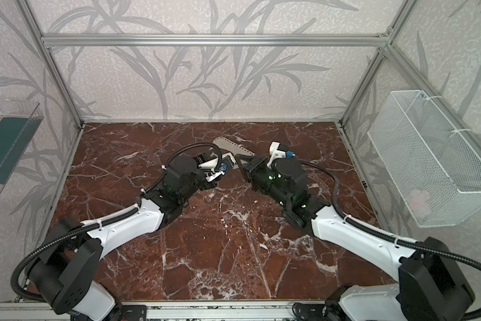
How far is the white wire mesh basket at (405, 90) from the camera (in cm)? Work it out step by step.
Edge pixels: (389, 91), (421, 90)
Real size ≈ 9.6 cm
Apparent size = √((421 - 389)² + (91 - 90)²) = 32 px
Focal length ≈ 280 px
Depth = focal length × real size / apparent size = 280 × 9.6 / 32 = 84.0 cm
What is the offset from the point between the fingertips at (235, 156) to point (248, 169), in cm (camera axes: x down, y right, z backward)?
2.9, 1.9, 10.3
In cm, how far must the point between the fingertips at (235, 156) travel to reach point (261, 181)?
12.6
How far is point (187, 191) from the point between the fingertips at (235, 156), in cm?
19.7
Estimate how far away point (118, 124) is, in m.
1.241
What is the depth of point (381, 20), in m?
0.935
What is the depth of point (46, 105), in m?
1.035
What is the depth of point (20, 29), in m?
0.880
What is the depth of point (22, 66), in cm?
90.1
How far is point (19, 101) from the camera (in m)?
0.879
